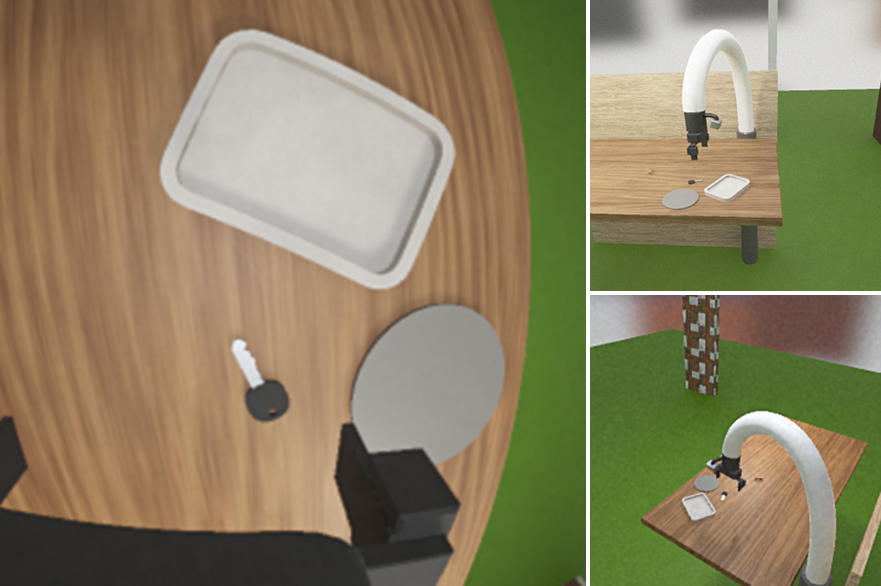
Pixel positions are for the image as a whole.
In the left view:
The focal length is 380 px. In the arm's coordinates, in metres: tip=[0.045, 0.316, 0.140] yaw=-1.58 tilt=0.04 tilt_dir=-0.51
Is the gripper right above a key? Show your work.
Key: at (261, 390)
Going straight down, the gripper lands at: (194, 357)
Gap right in the picture ≈ 0.034 m
Gap up in the picture ≈ -0.018 m
Picture right, in the arm's axes = (cos(yaw), sin(yaw)) = (cos(-1.58), sin(-1.58)) = (-0.009, -1.000)
Picture up, in the arm's axes = (-sin(yaw), cos(yaw)) = (1.000, -0.009)
Move = gap right * picture right + gap up * picture up = 0.034 * (-0.009, -1.000) + (-0.018) * (1.000, -0.009) = (-0.018, -0.034) m
New position = tip + move = (0.045, 0.316) + (-0.018, -0.034) = (0.027, 0.282) m
Length of the move = sqrt((-0.018)^2 + (-0.034)^2) = 0.038 m
Lined up (within 0.02 m)? 0.038 >= 0.02, so no
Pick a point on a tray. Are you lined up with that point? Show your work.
Tray: at (308, 159)
Going straight down, the gripper lands at: (194, 357)
Gap right in the picture ≈ 0.056 m
Gap up in the picture ≈ 0.097 m
Picture right, in the arm's axes = (cos(yaw), sin(yaw)) = (cos(-1.58), sin(-1.58)) = (-0.009, -1.000)
Picture up, in the arm's axes = (-sin(yaw), cos(yaw)) = (1.000, -0.009)
Move = gap right * picture right + gap up * picture up = 0.056 * (-0.009, -1.000) + 0.097 * (1.000, -0.009) = (0.096, -0.057) m
New position = tip + move = (0.045, 0.316) + (0.096, -0.057) = (0.141, 0.259) m
Length of the move = sqrt(0.096^2 + (-0.057)^2) = 0.112 m
Lined up (within 0.02 m)? 0.112 >= 0.02, so no
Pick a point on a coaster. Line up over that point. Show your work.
Coaster: at (428, 381)
Going straight down, the gripper lands at: (194, 357)
Gap right in the picture ≈ 0.127 m
Gap up in the picture ≈ -0.017 m
Picture right, in the arm's axes = (cos(yaw), sin(yaw)) = (cos(-1.58), sin(-1.58)) = (-0.009, -1.000)
Picture up, in the arm's axes = (-sin(yaw), cos(yaw)) = (1.000, -0.009)
Move = gap right * picture right + gap up * picture up = 0.127 * (-0.009, -1.000) + (-0.017) * (1.000, -0.009) = (-0.018, -0.127) m
New position = tip + move = (0.045, 0.316) + (-0.018, -0.127) = (0.027, 0.189) m
Length of the move = sqrt((-0.018)^2 + (-0.127)^2) = 0.128 m
Lined up before moving (within 0.02 m)? 0.128 >= 0.02, so no
